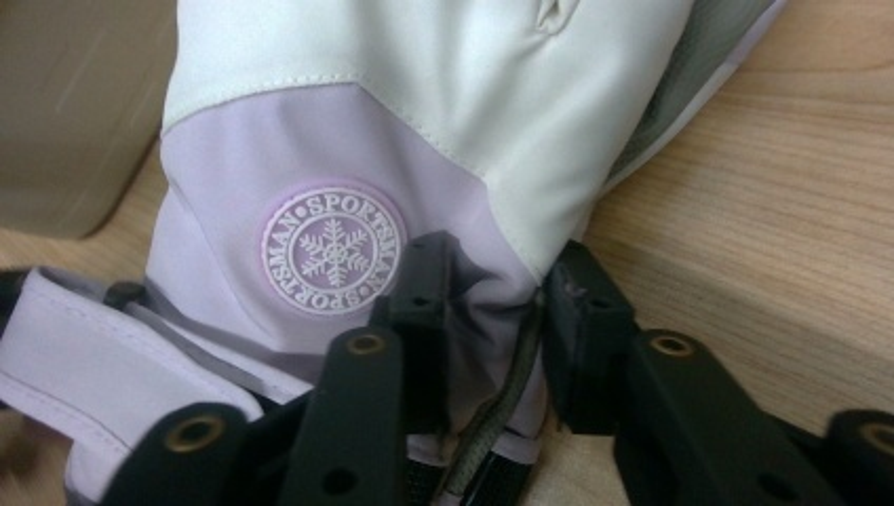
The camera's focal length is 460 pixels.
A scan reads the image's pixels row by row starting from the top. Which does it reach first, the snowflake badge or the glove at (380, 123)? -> The glove.
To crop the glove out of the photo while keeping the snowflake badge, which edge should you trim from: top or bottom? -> Top.
